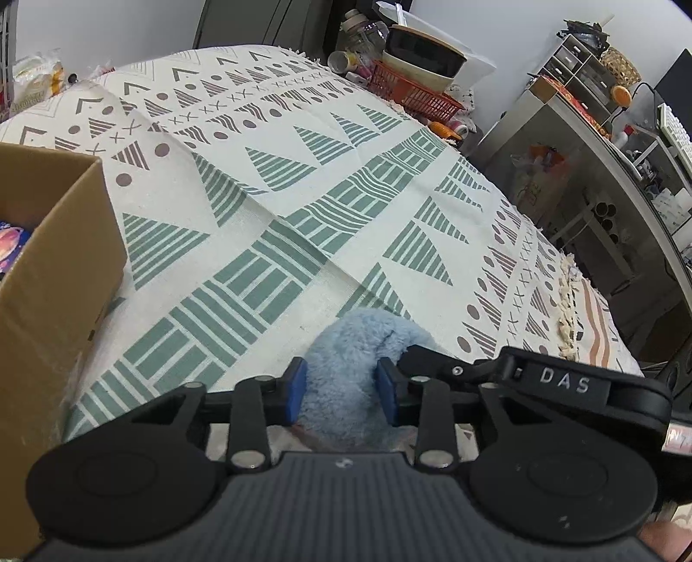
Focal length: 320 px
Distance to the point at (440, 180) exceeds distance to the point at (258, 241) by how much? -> about 6.9 inches
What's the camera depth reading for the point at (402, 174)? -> about 15.3 inches
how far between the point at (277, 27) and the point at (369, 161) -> about 42.4 inches
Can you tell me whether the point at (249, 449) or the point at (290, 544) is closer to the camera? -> the point at (290, 544)
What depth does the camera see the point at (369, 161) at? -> about 14.8 inches
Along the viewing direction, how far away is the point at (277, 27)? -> about 37.1 inches
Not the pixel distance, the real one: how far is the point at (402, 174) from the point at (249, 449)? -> about 15.2 inches
